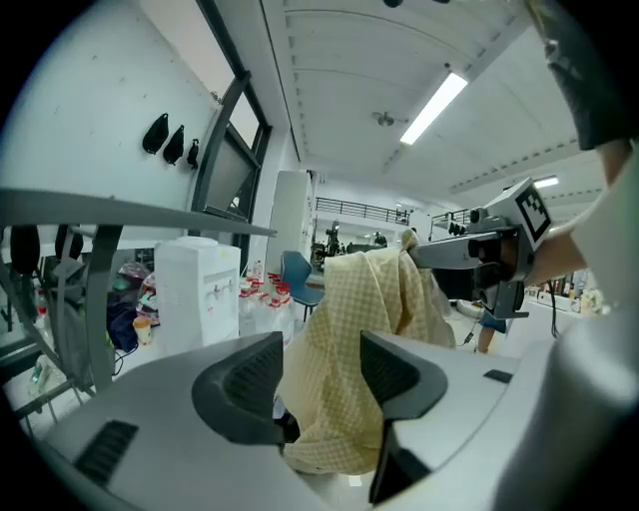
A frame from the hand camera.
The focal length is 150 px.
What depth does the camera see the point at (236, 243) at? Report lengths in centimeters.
183.3 centimeters
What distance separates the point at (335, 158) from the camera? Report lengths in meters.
2.945 meters
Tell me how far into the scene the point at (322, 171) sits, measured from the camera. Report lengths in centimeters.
309.2 centimeters
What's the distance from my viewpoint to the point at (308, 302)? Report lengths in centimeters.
124.0 centimeters
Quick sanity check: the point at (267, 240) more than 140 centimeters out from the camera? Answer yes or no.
yes
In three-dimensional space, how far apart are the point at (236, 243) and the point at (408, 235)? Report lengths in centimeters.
208.4 centimeters
